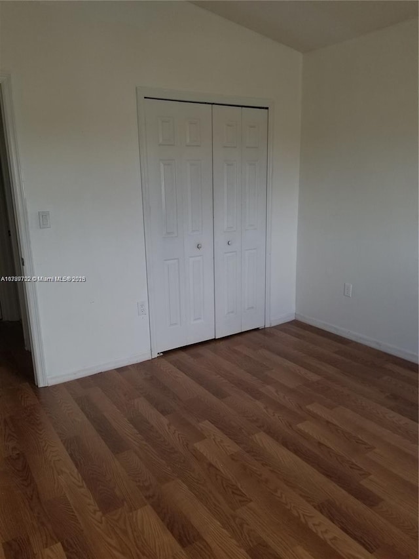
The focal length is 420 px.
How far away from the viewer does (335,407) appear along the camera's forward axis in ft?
8.71

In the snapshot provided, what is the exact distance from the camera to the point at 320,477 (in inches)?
80.5

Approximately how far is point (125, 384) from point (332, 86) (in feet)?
9.61

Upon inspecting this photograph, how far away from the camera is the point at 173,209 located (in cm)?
330

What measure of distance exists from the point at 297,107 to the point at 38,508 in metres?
3.61

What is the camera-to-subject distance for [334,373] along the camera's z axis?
3.12 metres

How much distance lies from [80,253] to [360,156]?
7.63ft

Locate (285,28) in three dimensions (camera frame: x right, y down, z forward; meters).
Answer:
(0.59, -1.95, 3.28)

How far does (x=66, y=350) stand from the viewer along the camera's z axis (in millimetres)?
3043

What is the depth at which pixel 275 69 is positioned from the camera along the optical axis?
11.9ft

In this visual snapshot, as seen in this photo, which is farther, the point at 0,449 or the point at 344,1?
the point at 344,1

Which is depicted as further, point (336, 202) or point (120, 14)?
point (336, 202)

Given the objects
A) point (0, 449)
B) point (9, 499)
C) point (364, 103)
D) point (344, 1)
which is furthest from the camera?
point (364, 103)

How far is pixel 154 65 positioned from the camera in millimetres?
3023

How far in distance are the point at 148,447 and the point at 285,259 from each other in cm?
238

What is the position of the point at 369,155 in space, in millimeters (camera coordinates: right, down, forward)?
(1273, -984, 3346)

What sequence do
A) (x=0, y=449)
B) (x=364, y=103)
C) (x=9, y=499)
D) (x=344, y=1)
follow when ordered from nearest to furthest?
(x=9, y=499)
(x=0, y=449)
(x=344, y=1)
(x=364, y=103)

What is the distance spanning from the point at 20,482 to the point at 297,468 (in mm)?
1365

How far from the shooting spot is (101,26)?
9.14 feet

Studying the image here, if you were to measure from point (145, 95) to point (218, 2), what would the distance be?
0.84m

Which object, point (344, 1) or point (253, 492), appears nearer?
point (253, 492)

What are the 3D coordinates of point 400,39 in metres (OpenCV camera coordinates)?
(1.36, -1.70, 2.99)

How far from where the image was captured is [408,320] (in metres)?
3.25
